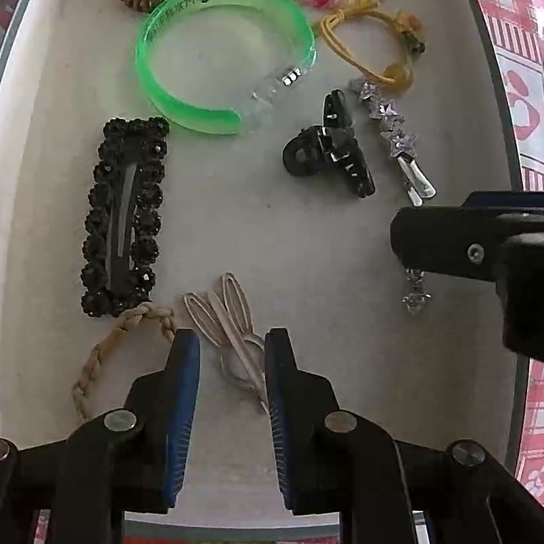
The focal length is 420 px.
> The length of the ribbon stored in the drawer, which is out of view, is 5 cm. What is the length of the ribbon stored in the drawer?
The ribbon stored in the drawer is 5 cm long.
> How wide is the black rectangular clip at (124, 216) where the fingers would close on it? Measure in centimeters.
Approximately 2.8 cm
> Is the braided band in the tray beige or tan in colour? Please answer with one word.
Yes
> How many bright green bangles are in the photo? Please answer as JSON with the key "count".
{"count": 1}
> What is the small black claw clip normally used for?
It is normally used for holding hair in place.
